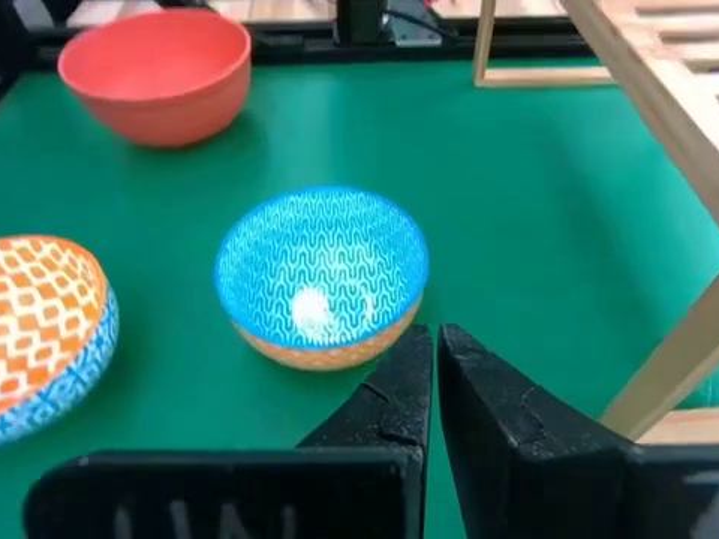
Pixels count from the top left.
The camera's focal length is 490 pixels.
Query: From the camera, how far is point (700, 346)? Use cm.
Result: 17.1 cm.
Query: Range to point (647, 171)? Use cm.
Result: Its depth is about 40.2 cm.
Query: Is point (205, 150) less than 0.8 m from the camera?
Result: yes
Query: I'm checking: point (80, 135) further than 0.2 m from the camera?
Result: yes
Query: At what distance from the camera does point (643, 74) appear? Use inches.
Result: That's 7.7 in.
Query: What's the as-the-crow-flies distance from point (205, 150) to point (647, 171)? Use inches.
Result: It comes to 15.2 in.
